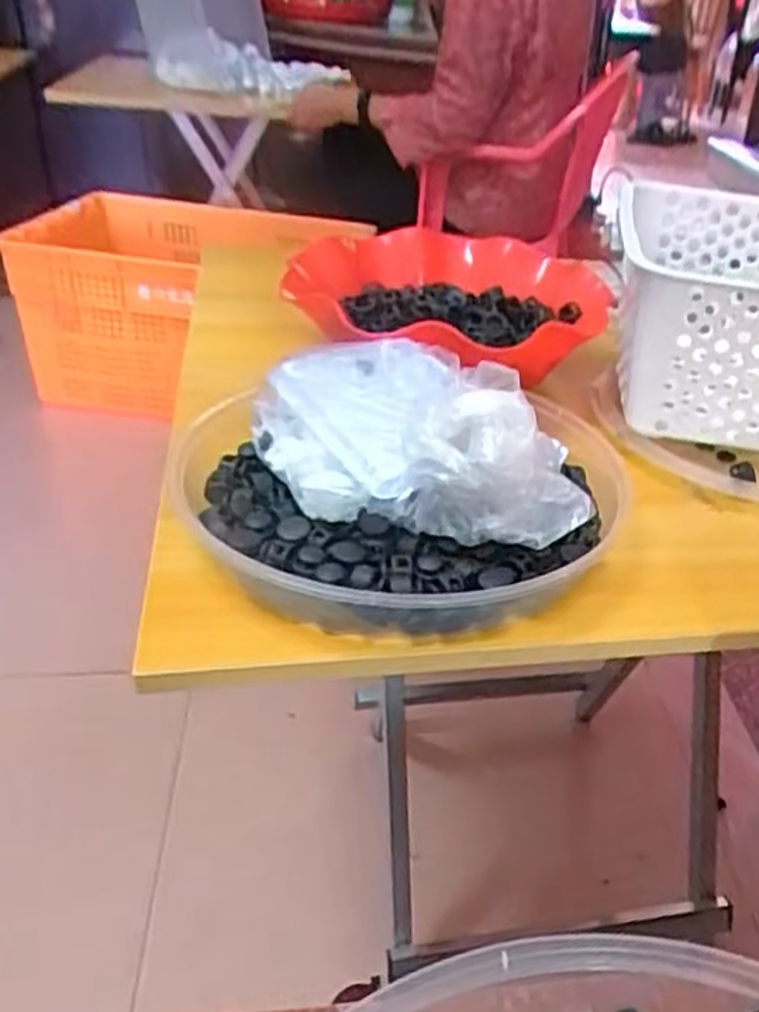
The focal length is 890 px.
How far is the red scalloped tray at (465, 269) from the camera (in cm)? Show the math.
Endpoints: (292, 256), (602, 332)
Physical size ≈ 24.2 cm
Apparent size = sqrt((602 - 292)^2 + (332 - 256)^2) = 319 px
Distance = focal length * physical size / apparent size = 890 * 24.2 / 319 = 67.5 cm
